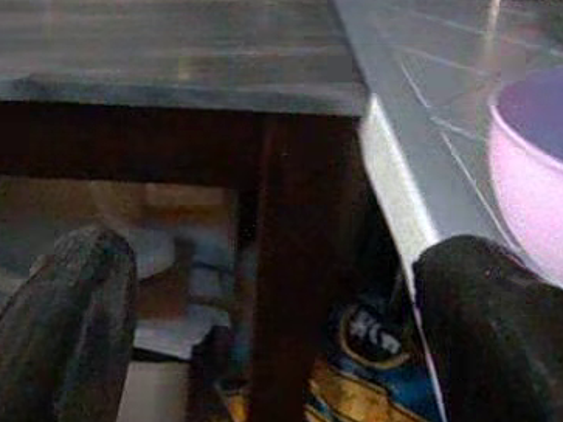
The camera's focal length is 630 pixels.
1. Estimate depth: the spot at 562,176. (in centimetres) Digits only.
19
2. Is the spot at 55,83 or the spot at 366,397 the nearer one?
spot at 55,83
3. Find the distance between the spot at 404,407 and the spot at 366,397. (in centimetres) Digits only.
5
4. Report the depth value at the spot at 404,407. (in centimetres) Digits only.
79
5. Is the distance from the camera to the spot at 473,145 greater than the distance to the spot at 238,103?
No.
